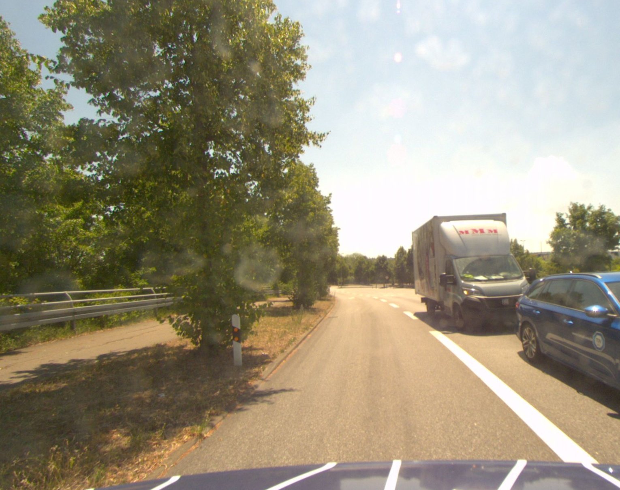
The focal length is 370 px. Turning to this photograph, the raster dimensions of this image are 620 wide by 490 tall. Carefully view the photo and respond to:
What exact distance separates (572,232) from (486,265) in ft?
97.5

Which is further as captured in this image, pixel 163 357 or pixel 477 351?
pixel 163 357

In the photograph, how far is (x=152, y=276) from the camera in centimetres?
1758

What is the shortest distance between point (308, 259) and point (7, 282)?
464 inches

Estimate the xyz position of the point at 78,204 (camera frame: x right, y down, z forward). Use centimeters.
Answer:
(-381, -65, 759)

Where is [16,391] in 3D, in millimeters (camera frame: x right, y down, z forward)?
(-4129, 2185, 6413)

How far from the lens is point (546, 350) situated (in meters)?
4.56

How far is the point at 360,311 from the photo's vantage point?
58.7ft

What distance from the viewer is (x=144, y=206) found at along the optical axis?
768cm

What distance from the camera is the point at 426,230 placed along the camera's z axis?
1179cm

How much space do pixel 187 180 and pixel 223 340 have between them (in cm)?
288

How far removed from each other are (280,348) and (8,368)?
15.7 feet

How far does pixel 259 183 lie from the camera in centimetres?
815

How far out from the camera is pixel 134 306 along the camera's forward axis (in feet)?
44.6

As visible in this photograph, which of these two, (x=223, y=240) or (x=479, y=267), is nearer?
(x=223, y=240)

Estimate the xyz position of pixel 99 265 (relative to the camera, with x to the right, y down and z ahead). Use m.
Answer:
(-7.01, 0.81, 15.03)

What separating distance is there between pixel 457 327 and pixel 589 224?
1210 inches

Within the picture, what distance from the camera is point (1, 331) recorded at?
30.5ft

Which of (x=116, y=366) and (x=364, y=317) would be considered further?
(x=364, y=317)

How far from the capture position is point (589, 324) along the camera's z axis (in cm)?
332

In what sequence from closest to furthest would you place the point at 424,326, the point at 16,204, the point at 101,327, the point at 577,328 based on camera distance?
the point at 577,328
the point at 16,204
the point at 424,326
the point at 101,327

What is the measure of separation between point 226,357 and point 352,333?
4.12 m

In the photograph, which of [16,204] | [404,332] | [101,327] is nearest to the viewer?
[16,204]
